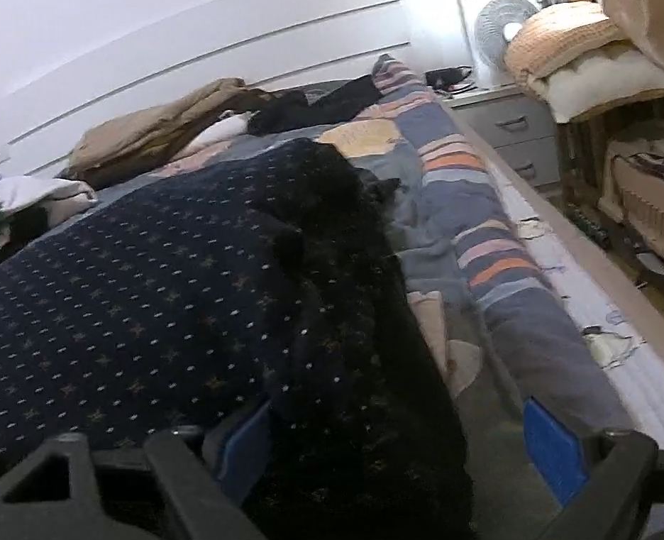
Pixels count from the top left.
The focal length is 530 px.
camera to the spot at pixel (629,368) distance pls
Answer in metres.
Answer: 0.304 metres
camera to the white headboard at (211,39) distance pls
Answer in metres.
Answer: 1.742 metres
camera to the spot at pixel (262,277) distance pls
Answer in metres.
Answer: 0.163 metres
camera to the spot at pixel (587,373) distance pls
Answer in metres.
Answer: 0.301 metres
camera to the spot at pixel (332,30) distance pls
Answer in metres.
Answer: 1.681 metres
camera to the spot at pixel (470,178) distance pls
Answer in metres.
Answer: 0.680 metres
